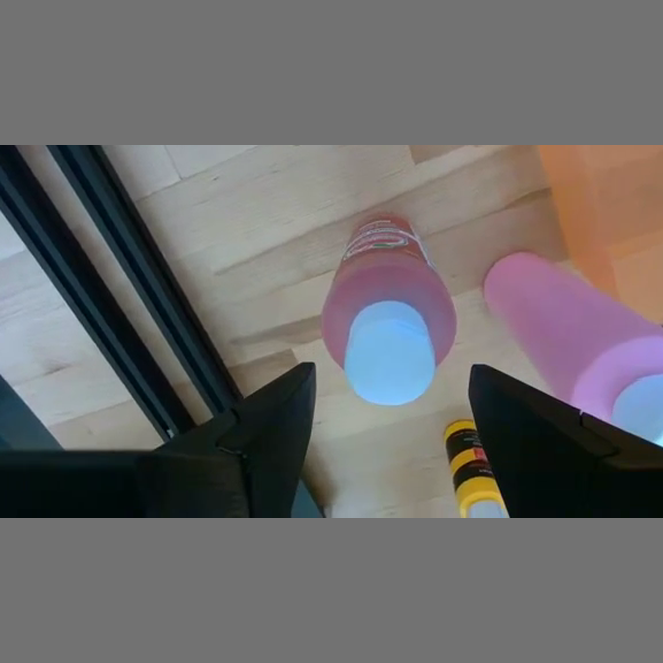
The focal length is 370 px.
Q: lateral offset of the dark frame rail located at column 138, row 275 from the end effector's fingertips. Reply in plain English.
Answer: For the dark frame rail located at column 138, row 275: 16.3 cm to the left.
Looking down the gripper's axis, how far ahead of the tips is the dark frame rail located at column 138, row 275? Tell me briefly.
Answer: Estimated 15.4 cm.
